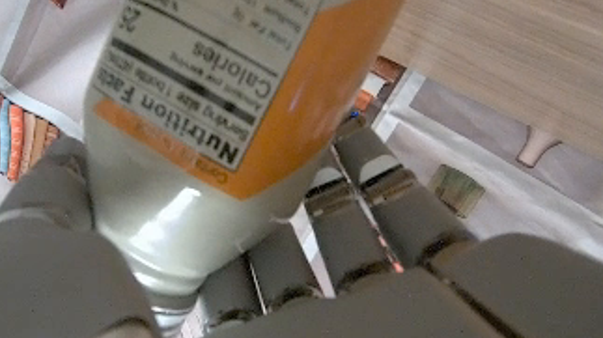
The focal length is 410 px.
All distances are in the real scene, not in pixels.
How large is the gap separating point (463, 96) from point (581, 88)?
11.8 cm

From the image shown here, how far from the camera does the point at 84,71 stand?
19.68 inches

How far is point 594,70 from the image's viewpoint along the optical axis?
26.4cm

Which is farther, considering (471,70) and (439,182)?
(439,182)

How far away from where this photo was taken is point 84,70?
0.500 metres

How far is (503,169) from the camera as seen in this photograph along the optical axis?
392 millimetres

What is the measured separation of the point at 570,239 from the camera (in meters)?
0.379

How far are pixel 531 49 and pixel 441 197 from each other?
14.9 centimetres

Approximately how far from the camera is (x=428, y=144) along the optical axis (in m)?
0.407

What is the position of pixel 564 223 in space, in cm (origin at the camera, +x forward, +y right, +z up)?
(38.1, 20.6, -4.2)

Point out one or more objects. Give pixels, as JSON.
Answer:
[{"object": "bottle", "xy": [251, 56]}]

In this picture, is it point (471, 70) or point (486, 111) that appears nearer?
point (471, 70)

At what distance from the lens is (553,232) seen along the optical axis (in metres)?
0.381

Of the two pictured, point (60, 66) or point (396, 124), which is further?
point (60, 66)

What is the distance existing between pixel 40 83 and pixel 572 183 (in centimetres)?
59.2

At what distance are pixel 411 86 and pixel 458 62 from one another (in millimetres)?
72

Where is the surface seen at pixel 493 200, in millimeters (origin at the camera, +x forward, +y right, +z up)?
(391, 157, -27)

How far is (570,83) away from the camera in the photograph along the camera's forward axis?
291 millimetres
